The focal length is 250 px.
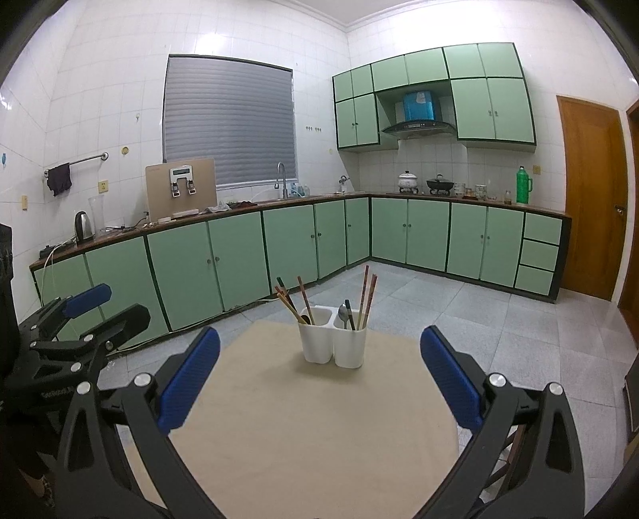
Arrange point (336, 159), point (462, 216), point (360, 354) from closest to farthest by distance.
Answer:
point (360, 354) → point (462, 216) → point (336, 159)

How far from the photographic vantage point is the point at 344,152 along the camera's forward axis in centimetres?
299.7

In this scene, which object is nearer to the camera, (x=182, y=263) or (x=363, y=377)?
(x=363, y=377)

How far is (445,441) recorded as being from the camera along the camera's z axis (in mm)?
302

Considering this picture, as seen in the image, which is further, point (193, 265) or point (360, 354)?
point (193, 265)

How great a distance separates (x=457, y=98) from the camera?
1662 millimetres

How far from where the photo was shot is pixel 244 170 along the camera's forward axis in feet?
7.073

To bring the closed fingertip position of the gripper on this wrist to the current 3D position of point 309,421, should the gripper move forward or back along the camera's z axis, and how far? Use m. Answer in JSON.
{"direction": "forward", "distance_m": 0.263}

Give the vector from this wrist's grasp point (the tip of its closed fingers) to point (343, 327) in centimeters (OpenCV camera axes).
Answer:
(5.0, 11.2, 40.7)

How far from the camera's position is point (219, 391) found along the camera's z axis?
46.2 centimetres

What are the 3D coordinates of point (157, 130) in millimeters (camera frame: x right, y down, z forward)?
(-1359, -1091, 1484)

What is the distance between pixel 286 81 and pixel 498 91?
2.209 metres

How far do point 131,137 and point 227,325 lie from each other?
1.725m

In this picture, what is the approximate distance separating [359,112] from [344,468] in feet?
10.123

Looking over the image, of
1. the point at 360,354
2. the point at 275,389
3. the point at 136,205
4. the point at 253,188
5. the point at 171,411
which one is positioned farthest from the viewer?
the point at 253,188

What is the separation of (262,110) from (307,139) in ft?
2.144

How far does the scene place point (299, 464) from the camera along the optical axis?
0.300m

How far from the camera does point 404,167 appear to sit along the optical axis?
2.748 meters

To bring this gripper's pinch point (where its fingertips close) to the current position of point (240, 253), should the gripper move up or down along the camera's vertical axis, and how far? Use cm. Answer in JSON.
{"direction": "up", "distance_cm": 9.6}

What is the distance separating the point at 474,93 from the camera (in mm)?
1516

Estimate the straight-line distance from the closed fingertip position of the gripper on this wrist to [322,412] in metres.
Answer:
0.384

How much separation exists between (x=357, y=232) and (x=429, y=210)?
801 mm

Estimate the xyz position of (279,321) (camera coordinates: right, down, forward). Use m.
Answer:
(-0.289, 0.425, 1.694)

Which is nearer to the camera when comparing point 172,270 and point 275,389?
point 275,389

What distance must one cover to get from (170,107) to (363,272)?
8.092 feet

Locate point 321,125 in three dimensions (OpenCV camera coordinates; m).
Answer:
(0.010, -1.646, 2.658)

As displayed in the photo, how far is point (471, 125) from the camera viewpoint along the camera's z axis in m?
1.672
